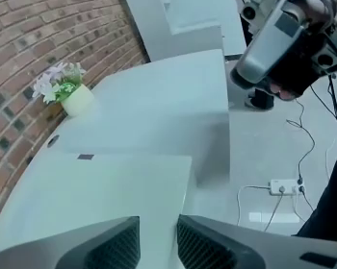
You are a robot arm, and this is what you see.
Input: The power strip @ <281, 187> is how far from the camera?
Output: About 70.3 centimeters from the camera.
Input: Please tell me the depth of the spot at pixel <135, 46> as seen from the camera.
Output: It's about 107.5 centimeters away.
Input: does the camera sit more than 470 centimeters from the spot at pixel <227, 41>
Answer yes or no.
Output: No.
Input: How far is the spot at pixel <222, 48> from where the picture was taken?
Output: I'd say 95.1 centimeters.
